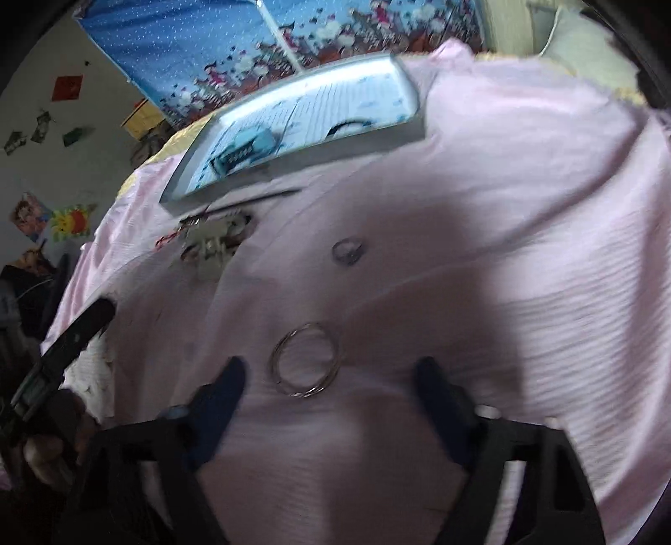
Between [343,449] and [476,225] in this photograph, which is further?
[476,225]

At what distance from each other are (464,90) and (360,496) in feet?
1.081

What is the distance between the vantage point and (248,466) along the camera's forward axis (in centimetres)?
11.8

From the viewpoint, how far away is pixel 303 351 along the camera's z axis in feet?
0.463

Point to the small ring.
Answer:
(347, 252)

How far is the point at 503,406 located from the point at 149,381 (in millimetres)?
237

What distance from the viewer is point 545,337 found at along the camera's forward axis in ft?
0.311

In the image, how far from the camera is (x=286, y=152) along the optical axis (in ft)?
0.711

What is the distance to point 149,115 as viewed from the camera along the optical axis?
987 millimetres

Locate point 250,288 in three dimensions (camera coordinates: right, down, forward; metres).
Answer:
(-0.056, -0.003, 0.171)

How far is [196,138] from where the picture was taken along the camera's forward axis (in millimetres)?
352

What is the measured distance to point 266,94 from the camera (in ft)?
1.144

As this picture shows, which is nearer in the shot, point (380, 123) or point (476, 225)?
point (476, 225)

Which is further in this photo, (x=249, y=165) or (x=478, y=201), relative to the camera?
(x=249, y=165)

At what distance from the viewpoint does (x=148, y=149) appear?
994 mm

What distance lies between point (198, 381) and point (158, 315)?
80mm

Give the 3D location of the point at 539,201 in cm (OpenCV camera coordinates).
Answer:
(14.1, -6.2, 12.4)

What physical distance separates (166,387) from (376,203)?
20.6 centimetres
